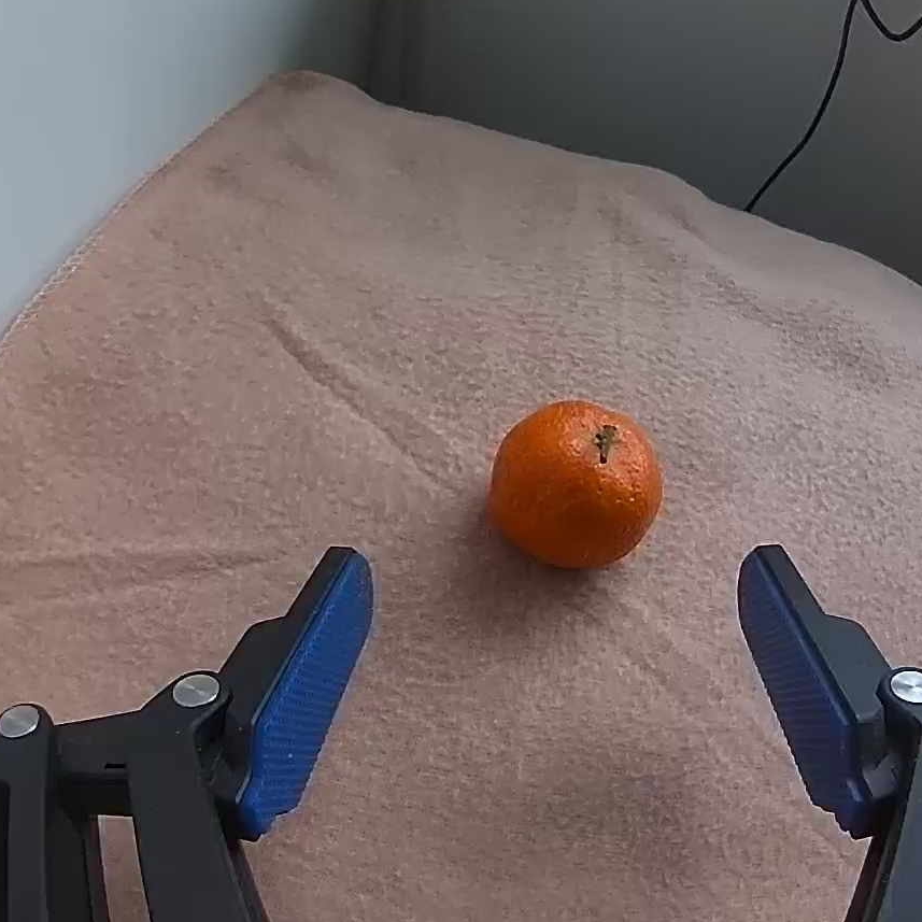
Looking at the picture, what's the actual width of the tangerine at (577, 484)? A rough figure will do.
36 millimeters.
